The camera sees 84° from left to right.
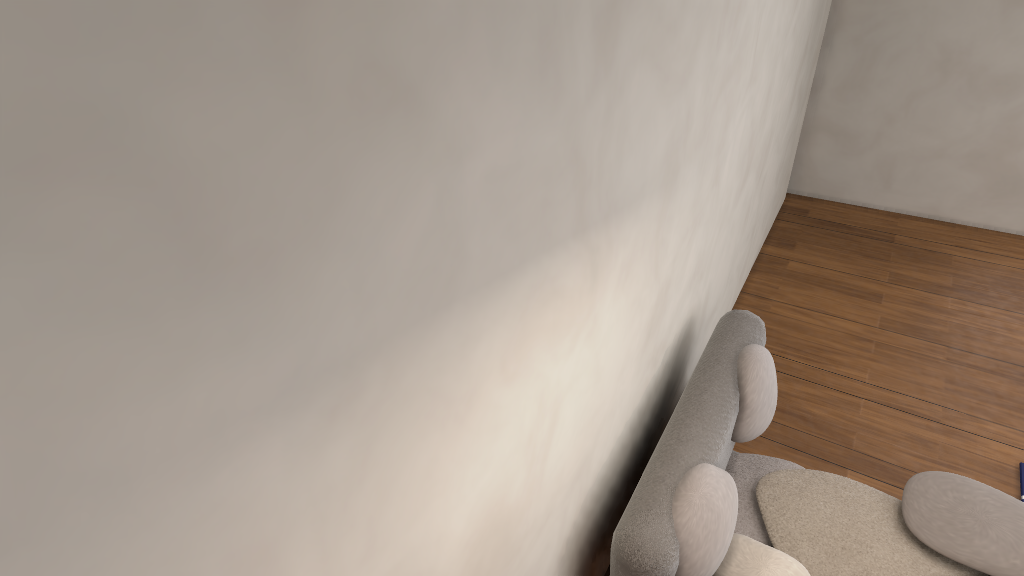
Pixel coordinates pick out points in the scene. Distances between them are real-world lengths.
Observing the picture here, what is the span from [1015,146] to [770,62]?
2.634m

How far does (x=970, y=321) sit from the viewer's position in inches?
142.18

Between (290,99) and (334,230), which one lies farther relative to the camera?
(334,230)

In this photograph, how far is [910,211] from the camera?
4.538 metres

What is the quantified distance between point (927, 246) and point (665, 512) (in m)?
3.673

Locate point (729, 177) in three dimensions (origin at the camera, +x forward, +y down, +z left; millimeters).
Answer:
(2555, -495, -975)

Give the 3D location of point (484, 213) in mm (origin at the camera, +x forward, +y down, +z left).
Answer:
(913, -119, 44)

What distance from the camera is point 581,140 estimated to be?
1145 millimetres

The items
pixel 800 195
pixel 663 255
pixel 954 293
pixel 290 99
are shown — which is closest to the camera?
pixel 290 99

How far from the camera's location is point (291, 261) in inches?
24.15

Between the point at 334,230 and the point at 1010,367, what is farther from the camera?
the point at 1010,367

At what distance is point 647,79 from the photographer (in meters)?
1.363

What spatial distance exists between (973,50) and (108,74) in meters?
4.941

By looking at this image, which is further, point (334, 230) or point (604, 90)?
point (604, 90)

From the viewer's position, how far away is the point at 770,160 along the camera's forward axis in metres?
3.519

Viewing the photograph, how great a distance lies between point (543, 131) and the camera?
39.50 inches

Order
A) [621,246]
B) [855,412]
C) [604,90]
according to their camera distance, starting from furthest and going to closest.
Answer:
1. [855,412]
2. [621,246]
3. [604,90]

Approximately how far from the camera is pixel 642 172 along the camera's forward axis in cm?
151.9

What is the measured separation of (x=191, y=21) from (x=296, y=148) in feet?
0.476

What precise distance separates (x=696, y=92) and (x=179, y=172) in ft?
5.242

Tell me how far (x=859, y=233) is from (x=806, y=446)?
7.235ft

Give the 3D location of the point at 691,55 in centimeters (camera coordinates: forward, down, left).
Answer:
(160.2, -65.4, -50.5)

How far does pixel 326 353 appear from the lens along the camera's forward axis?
696mm
